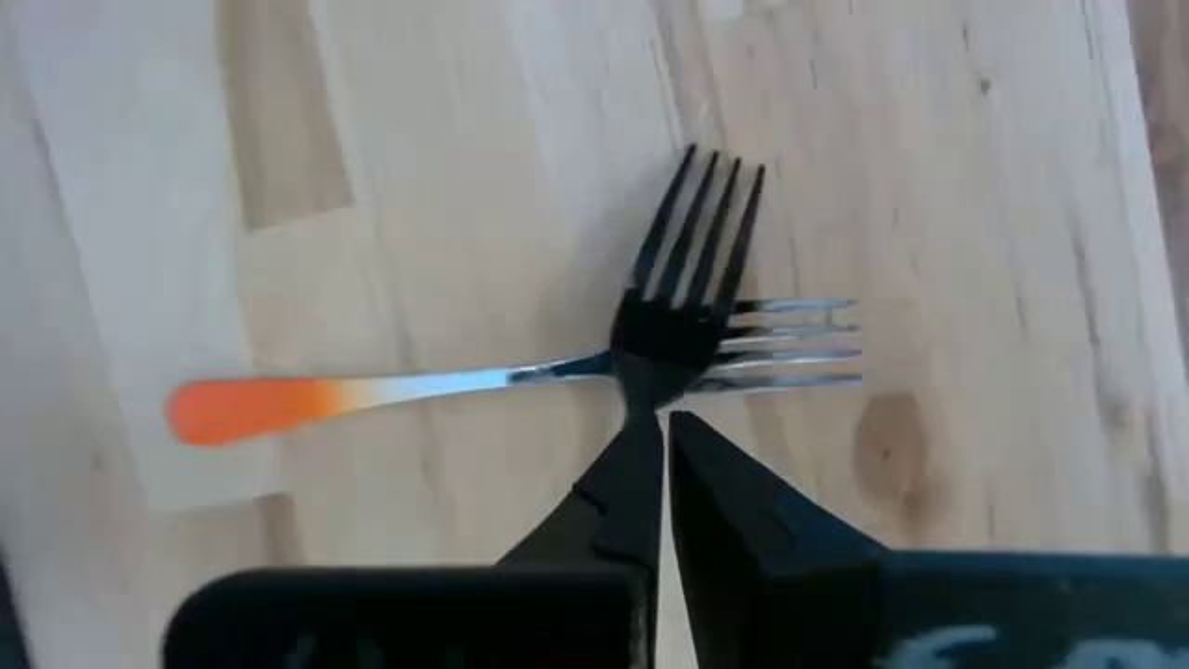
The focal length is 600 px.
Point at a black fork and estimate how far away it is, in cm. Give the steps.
Pixel: (671, 327)
Edge pixels: (632, 273), (734, 303)
Apparent size = √((734 - 632)² + (303 - 273)²) = 106 px
True size ≈ 2.3 cm
Distance = focal length × true size / apparent size = 600 × 2.3 / 106 = 13.0 cm
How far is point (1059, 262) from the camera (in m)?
0.127
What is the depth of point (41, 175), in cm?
15.6
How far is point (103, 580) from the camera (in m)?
0.165
